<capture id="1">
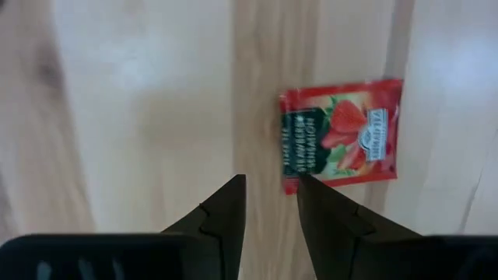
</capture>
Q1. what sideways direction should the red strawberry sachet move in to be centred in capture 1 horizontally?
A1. left

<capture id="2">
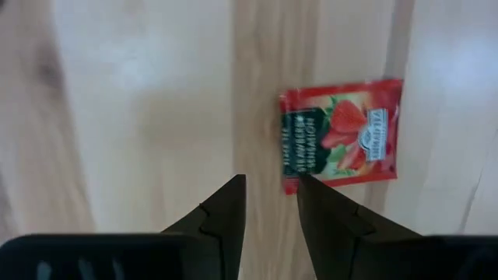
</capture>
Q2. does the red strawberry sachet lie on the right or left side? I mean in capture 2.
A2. right

